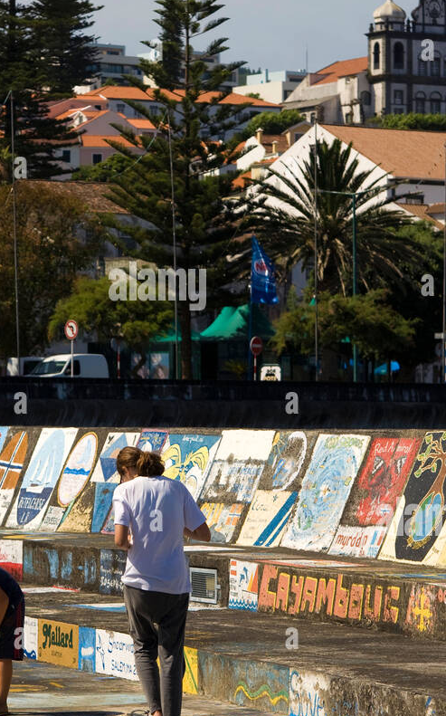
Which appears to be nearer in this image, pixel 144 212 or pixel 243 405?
pixel 243 405

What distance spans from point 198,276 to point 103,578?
160 ft

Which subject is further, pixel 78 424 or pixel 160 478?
pixel 78 424

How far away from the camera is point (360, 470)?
48.2 feet

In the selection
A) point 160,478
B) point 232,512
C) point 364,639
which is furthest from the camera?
point 232,512

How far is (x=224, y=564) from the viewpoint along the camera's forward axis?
14.0m

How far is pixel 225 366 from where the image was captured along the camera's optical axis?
69.0m

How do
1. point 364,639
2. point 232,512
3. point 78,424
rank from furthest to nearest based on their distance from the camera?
1. point 78,424
2. point 232,512
3. point 364,639

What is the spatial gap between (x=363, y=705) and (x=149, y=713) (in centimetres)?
140

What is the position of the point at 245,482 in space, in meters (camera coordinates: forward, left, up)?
(16.04, -0.21, -1.17)

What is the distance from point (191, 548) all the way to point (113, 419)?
53.4ft

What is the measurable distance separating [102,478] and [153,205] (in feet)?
147

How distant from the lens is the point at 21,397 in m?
27.9

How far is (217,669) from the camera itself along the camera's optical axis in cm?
1105

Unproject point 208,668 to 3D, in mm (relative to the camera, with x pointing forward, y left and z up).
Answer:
(11167, 96, -2045)

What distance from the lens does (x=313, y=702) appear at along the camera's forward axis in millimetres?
10034

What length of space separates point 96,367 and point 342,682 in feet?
131

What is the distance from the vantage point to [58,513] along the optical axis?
58.4 feet

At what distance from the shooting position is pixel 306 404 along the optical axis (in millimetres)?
32764

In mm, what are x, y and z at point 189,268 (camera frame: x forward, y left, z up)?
(63106, 1252, 3351)

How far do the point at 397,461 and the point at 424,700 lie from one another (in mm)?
5355

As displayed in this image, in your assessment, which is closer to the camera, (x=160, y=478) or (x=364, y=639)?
(x=160, y=478)

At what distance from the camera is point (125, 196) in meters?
62.2
